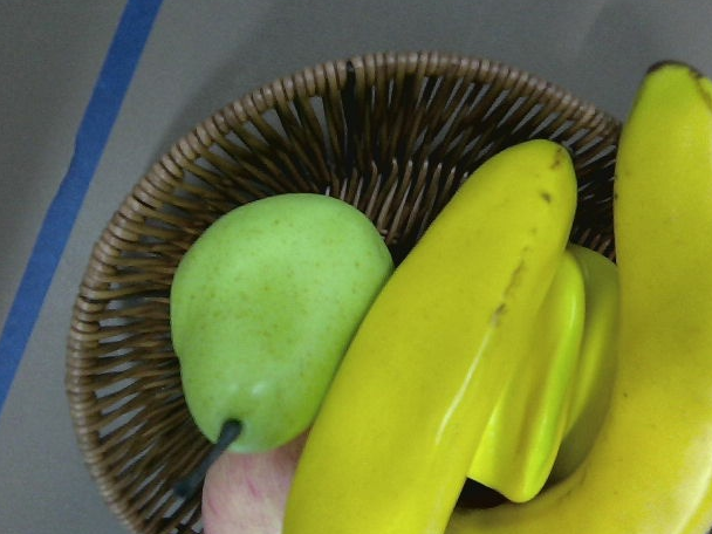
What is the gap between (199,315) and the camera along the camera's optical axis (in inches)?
5.97

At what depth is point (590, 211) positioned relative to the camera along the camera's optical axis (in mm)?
215

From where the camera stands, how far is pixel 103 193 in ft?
0.656

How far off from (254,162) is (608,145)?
118 mm

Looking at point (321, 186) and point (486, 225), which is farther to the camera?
point (321, 186)

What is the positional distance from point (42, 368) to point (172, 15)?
0.486 ft

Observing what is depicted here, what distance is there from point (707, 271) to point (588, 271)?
37 millimetres

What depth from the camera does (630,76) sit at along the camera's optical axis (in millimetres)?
216

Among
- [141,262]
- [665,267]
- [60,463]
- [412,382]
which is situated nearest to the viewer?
[412,382]

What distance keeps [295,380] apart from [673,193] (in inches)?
4.57

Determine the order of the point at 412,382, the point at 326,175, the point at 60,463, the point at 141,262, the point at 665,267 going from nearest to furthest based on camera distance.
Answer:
the point at 412,382, the point at 665,267, the point at 141,262, the point at 326,175, the point at 60,463

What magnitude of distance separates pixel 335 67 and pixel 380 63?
13 millimetres

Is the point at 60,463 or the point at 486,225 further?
the point at 60,463

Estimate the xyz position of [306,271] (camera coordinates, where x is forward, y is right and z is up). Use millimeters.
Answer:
(153, -14, -1)

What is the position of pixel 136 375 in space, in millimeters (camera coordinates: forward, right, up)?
(196, -80, -40)

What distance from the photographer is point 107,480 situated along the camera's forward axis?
0.193 m

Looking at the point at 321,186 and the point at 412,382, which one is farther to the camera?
the point at 321,186

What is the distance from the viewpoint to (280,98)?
15.8 cm

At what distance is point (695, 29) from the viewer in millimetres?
213

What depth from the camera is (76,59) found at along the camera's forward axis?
183 mm

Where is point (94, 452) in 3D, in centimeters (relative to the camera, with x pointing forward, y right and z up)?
(18.8, -9.2, -6.5)

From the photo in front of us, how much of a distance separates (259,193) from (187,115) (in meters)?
0.039

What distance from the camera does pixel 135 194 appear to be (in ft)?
0.529
